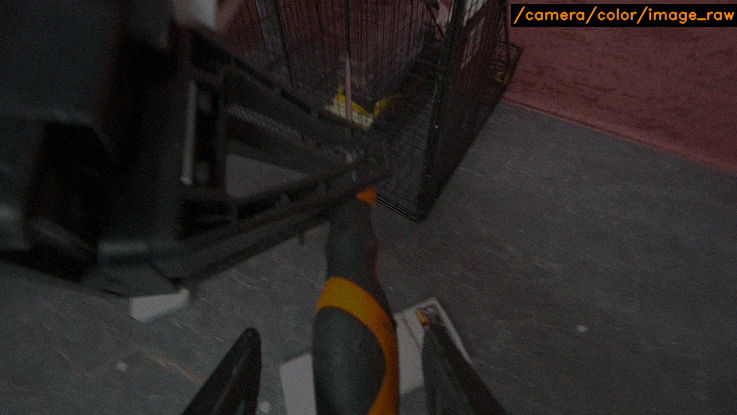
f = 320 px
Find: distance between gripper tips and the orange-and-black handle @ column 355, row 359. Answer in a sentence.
The orange-and-black handle @ column 355, row 359 lies roughly 1.4 cm from the fingertips.
